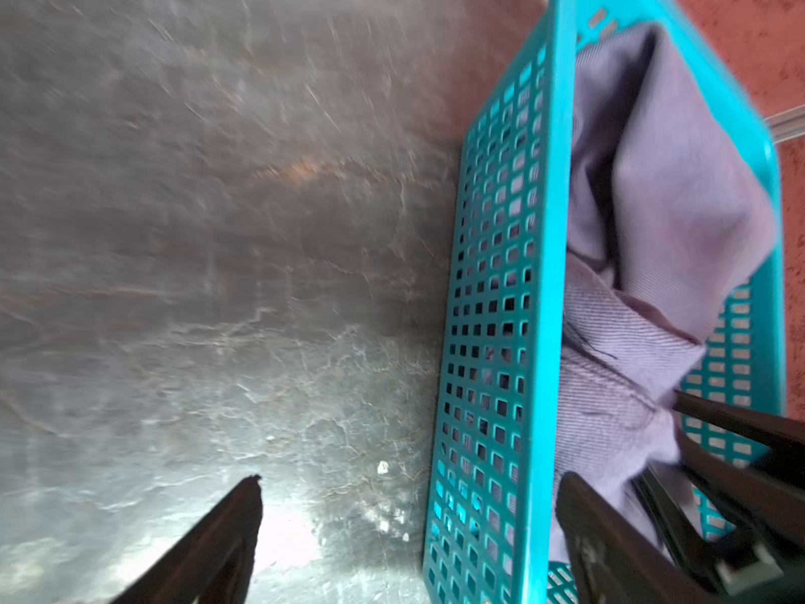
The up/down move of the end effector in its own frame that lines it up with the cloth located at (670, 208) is 1.7 inches up.
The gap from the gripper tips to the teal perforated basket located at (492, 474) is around 2.5 inches.
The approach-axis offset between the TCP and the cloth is 5.3 inches.
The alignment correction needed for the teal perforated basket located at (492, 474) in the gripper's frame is 1.4 inches right and 1.5 inches down.
